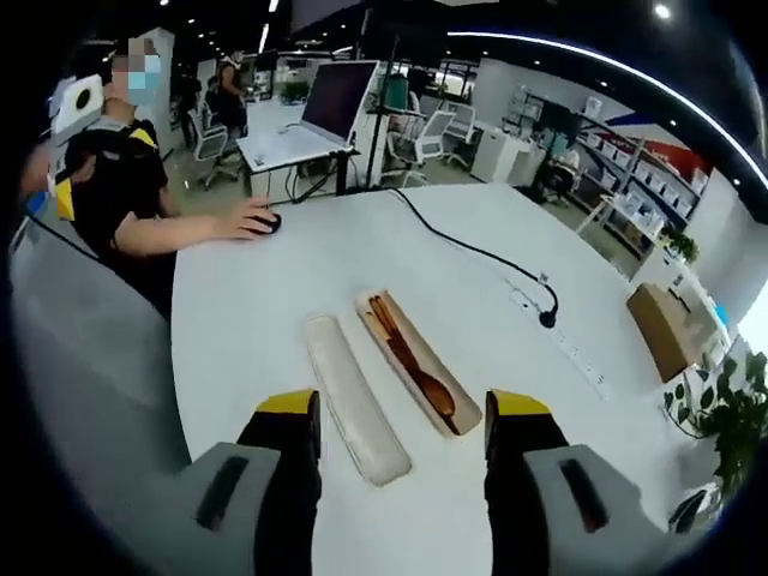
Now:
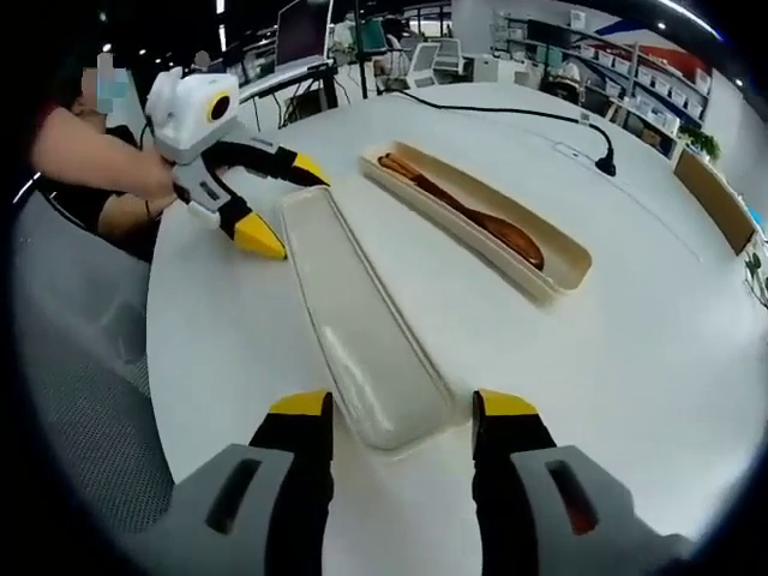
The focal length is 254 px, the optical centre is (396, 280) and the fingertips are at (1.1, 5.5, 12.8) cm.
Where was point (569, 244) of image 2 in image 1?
[472, 402]
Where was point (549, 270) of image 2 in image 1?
[457, 415]
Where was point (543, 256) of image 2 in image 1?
[455, 407]
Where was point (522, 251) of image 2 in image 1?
[442, 404]
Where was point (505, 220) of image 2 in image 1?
[439, 380]
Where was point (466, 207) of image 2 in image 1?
[418, 366]
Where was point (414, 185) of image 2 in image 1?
[389, 338]
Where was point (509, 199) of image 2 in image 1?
[444, 368]
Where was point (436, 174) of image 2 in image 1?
[407, 331]
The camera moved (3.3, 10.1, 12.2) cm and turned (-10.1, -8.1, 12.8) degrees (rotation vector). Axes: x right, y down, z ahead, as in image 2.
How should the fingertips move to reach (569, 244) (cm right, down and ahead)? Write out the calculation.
Same point in image 1: (472, 402)
Lens distortion: too large to triangulate
Estimated depth ≈ 15.0 cm
Right of the camera ≈ 12.4 cm
Down from the camera ≈ -2.6 cm
Offset = (right, down, depth) - fingertips = (12.4, -2.6, 15.0) - (1.1, 5.5, 12.8) = (11.3, -8.1, 2.2) cm
Between the fingers? no
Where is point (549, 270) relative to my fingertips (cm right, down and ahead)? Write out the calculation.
Same point in image 1: (457, 415)
Lens distortion: too large to triangulate
Estimated depth ≈ 15.6 cm
Right of the camera ≈ 10.7 cm
Down from the camera ≈ -0.7 cm
Offset = (right, down, depth) - fingertips = (10.7, -0.7, 15.6) - (1.1, 5.5, 12.8) = (9.6, -6.2, 2.8) cm
Between the fingers? no
